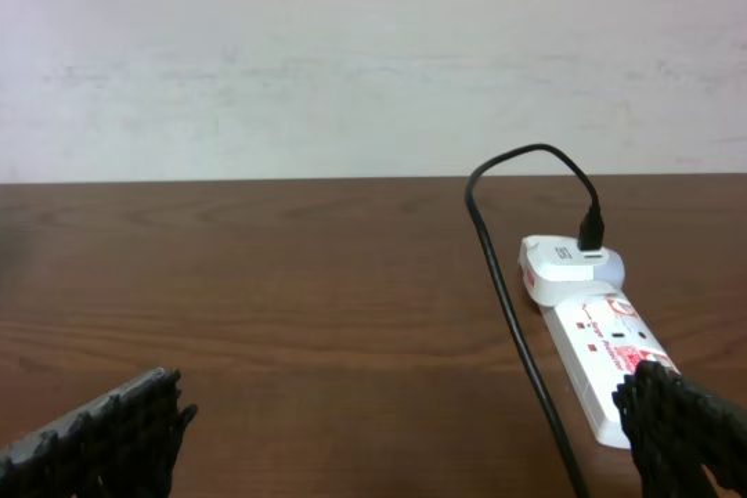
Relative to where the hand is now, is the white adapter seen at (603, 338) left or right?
The answer is right.
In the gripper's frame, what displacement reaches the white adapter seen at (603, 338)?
It's 144 millimeters to the right, 112 millimeters down and 181 millimeters forward.
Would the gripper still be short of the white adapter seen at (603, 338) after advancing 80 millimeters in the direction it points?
Yes.
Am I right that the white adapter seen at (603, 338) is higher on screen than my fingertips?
Yes.
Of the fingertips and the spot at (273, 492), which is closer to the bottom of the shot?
The spot at (273, 492) is nearer the bottom of the shot than the fingertips.
